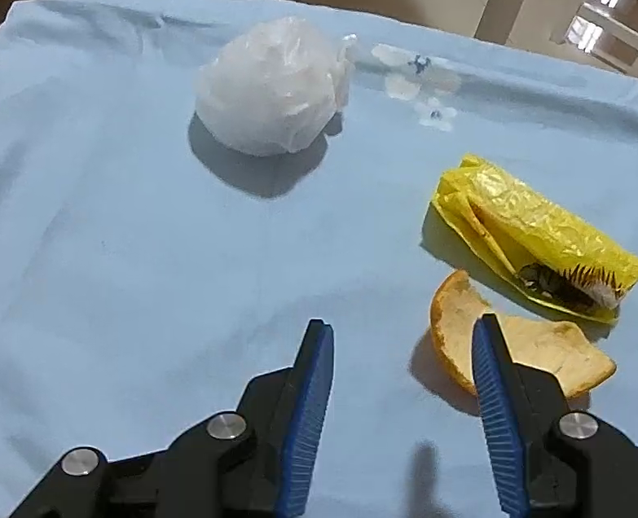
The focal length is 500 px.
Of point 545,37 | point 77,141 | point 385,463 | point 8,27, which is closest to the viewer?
point 385,463

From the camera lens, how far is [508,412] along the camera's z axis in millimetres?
84

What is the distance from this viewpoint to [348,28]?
0.823ft

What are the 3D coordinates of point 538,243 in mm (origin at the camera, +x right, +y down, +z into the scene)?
(84, -5, 180)

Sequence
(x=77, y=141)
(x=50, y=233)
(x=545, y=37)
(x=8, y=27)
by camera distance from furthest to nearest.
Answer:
1. (x=545, y=37)
2. (x=8, y=27)
3. (x=77, y=141)
4. (x=50, y=233)

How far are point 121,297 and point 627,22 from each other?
1.83 meters

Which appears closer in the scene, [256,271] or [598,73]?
[256,271]

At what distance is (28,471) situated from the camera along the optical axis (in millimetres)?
133

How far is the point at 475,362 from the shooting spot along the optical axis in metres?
0.11

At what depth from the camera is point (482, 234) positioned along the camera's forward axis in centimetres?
18.5

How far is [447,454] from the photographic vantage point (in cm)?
15.5

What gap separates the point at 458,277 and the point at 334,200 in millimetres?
66

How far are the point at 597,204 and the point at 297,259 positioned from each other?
15.2 cm

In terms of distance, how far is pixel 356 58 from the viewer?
242mm

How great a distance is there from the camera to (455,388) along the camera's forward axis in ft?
0.55

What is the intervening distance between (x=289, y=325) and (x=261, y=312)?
0.01 m

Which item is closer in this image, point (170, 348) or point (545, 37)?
point (170, 348)

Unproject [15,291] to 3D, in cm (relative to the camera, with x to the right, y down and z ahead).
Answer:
(-11.7, 1.5, 16.6)

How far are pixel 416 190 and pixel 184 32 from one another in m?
0.15

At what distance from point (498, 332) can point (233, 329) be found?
3.74 inches

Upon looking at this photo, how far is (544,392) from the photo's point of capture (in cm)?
8.8

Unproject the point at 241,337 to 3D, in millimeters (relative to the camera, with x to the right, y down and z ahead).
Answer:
(-27, 27, 171)

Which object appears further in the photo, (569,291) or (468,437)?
(569,291)
